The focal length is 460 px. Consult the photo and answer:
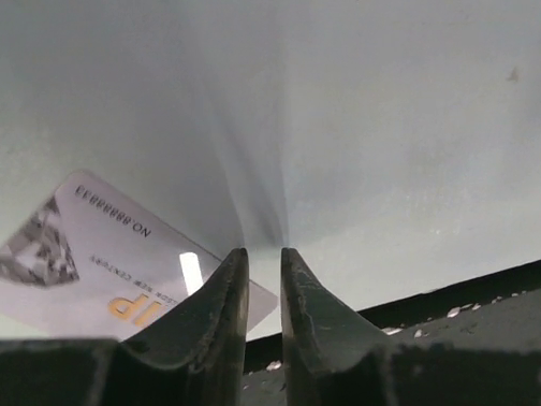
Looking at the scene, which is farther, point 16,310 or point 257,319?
point 257,319

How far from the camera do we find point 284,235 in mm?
153

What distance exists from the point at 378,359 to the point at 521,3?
0.134 meters

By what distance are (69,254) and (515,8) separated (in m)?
0.147

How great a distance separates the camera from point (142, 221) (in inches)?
5.30

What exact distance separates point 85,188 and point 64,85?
0.028 meters

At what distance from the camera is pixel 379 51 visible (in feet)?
0.416

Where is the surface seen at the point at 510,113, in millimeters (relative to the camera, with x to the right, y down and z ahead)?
(79, -29, 151)

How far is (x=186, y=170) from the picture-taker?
0.130 meters

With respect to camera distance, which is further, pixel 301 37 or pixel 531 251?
pixel 531 251

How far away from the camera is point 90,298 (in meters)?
0.144

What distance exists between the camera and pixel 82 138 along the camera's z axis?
0.383 ft

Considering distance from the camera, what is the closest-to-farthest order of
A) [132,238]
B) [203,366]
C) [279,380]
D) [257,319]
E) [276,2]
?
1. [203,366]
2. [276,2]
3. [132,238]
4. [257,319]
5. [279,380]

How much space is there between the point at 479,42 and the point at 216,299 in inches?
4.13

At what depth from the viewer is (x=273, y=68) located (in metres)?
0.121

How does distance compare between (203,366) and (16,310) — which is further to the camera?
(16,310)

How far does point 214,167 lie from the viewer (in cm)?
13.2

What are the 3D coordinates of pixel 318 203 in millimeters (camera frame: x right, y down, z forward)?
(15, 0, 149)

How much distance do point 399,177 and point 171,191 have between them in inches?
2.93

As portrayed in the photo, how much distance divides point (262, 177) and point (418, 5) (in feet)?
0.208

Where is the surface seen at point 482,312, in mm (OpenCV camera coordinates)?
(94, 48, 205)

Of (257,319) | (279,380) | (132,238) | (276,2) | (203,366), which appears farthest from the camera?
(279,380)

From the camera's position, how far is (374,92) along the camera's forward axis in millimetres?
133
